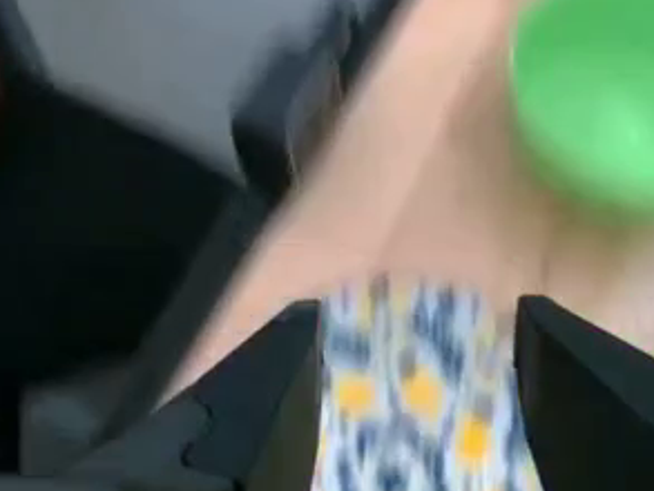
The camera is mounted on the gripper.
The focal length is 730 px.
### Now find how far the bowl seen at (x=648, y=99) is from the spot at pixel (x=382, y=7).
~14.0cm

### Estimate how far from the lens the bowl seen at (x=648, y=99) is.
~34.0cm

### If I drew a straight line from the spot at pixel (x=539, y=275) to the spot at pixel (x=335, y=311), how long would it be?
~8.9cm

### What's the depth of the spot at pixel (x=335, y=311) in this frame?
~30.4cm

### Compute the depth of the spot at pixel (x=539, y=275) in camera coordinates.
~31.1cm

### what is distance between the spot at pixel (x=579, y=50) and the spot at pixel (x=525, y=32)
~4.8cm

### Guess how far the spot at pixel (x=418, y=108) is from the lens.
~34.6cm

### Roughly how far is the spot at pixel (x=391, y=197) from the spot at pixel (x=418, y=108) in the actual scene?
~5.1cm

